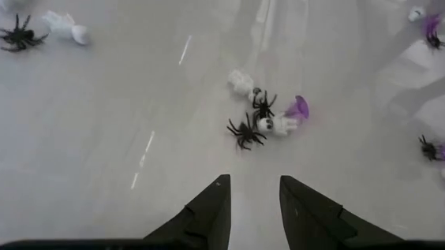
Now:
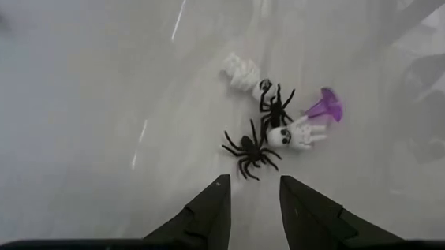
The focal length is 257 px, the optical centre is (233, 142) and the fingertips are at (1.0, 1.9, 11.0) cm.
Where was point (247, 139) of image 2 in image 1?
[243, 125]
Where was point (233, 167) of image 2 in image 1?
[233, 143]
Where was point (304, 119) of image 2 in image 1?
[282, 114]
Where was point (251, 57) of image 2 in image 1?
[249, 73]
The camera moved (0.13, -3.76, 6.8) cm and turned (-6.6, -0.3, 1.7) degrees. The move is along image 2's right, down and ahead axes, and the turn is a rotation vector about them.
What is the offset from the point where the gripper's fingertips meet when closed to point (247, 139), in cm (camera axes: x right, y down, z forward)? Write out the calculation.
In image 1: (243, 125)
Lens distortion: small
Corrected for the turn = (243, 125) rotated by (6.6, 0.3, -1.7) degrees = (244, 95)
Shift in y = 95 − 139 = -44 px
Pixels from centre = 95 − 142 = -47 px
Depth = (focal length × move down − pixels from centre × move ahead) ÷ shift = (257 × (-3.76) − (-47) × 6.8) ÷ (-44) = (-966.32 − (-319.6)) ÷ (-44) = -646.72 ÷ (-44) = 14.7 cm
Right of the camera = (x − centre x) × depth ÷ focal length = (247 − 233) × 14.7 ÷ 257 = 0.8 cm
Down from the camera = (y − centre y) × depth ÷ focal length = (139 − 142) × 14.7 ÷ 257 = -0.2 cm
Offset = (right, down, depth) − fingertips = (0.8, -0.2, 14.7) − (1.0, 1.9, 11.0) = (-0.2, -2.1, 3.7) cm
Between the fingers? no
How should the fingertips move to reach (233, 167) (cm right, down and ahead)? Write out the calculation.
In image 1: (233, 143)
Lens distortion: small
Corrected for the turn = (233, 143) rotated by (6.6, 0.3, -1.7) degrees = (234, 113)
Shift in y = 113 − 167 = -54 px
Pixels from centre = 113 − 142 = -29 px
Depth = (focal length × move down − pixels from centre × move ahead) ÷ shift = (257 × (-3.76) − (-29) × 6.8) ÷ (-54) = (-966.32 − (-197.2)) ÷ (-54) = -769.12 ÷ (-54) = 14.2 cm
Right of the camera = (x − centre x) × depth ÷ focal length = (233 − 233) × 14.2 ÷ 257 = 0.0 cm
Down from the camera = (y − centre y) × depth ÷ focal length = (167 − 142) × 14.2 ÷ 257 = 1.4 cm
Offset = (right, down, depth) − fingertips = (0.0, 1.4, 14.2) − (1.0, 1.9, 11.0) = (-1.0, -0.5, 3.2) cm
Between the fingers? no
